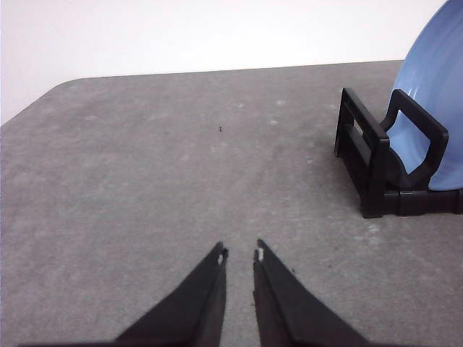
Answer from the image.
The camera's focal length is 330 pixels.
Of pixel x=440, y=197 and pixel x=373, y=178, pixel x=440, y=197 is lower.
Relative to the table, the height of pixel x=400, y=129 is 3 cm.
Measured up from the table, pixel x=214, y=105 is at 0 cm.
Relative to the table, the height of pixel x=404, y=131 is 3 cm.
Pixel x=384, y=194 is 2 cm above the table.
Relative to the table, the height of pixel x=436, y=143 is 7 cm.
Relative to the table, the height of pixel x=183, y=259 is 0 cm.
